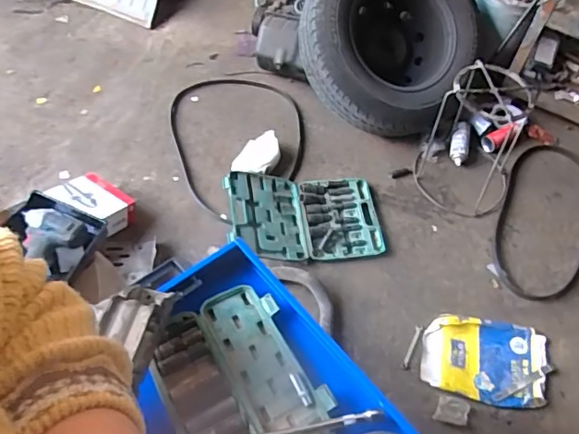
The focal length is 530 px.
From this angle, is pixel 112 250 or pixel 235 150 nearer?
pixel 112 250

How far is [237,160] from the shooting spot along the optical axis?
71.40 inches

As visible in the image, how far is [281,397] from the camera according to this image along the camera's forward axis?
791 millimetres

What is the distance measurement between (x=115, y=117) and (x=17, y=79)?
1.477ft

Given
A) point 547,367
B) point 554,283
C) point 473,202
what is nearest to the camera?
point 547,367

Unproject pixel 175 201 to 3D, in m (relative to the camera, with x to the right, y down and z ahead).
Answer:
(-0.392, -0.053, 1.837)

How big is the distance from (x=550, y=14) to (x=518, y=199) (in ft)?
2.07

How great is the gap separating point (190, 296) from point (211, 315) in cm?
4.6

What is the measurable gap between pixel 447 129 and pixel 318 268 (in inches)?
29.77

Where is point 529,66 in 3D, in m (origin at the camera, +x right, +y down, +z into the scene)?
(0.923, -0.581, 2.021)

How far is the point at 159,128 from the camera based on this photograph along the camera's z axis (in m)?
1.97

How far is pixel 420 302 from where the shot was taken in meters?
1.61

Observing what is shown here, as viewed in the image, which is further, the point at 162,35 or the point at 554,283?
the point at 162,35

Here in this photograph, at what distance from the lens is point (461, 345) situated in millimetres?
1520

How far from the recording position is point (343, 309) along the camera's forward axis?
1579 millimetres

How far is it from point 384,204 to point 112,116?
1082 mm

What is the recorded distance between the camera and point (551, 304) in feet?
5.23

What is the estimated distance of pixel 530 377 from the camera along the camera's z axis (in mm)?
1470

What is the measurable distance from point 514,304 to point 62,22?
82.28 inches

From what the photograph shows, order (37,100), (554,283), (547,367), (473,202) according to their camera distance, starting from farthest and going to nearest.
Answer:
1. (37,100)
2. (473,202)
3. (554,283)
4. (547,367)

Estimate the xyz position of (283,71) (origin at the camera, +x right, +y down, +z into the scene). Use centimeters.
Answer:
(-2.5, -55.9, 203.7)

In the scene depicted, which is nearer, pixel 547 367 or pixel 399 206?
pixel 547 367

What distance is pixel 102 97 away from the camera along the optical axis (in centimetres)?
211.5
